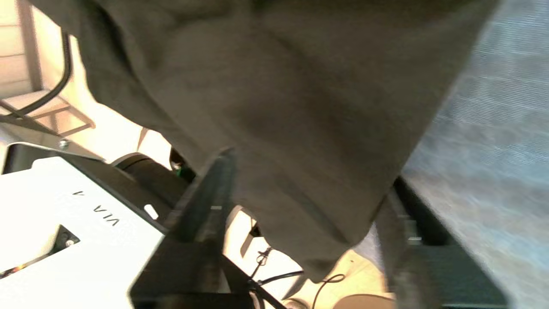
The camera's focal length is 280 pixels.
Compare the depth of pixel (92,72) and pixel (481,219); which is closer to the camera?
Answer:
Pixel (481,219)
Does pixel (38,56) lie beyond 0.8 meters of the camera? Answer yes or no.
Answer:
Yes
I'm trying to tell which is farther from the camera, pixel (50,56) or pixel (90,265).
Answer:
Pixel (50,56)
How far are pixel (481,219) and pixel (68,124) from each other, in metres? Round it.
Answer:
About 1.57 meters
How far is pixel (72,210) from where the picture was taken, in metres? Round it.
Answer:
About 0.28 meters
What is the true 3D distance from pixel (92,72) to pixel (38,56), in metres? Round it.
Answer:
About 1.43 meters
Let me know the depth of pixel (68,124). Answer in metres. Round it.
Answer:
About 1.27 meters
How far would I have to move to get from pixel (72,210) to pixel (50,56) in a straight line, in metres? Round it.
Answer:
About 1.23 meters
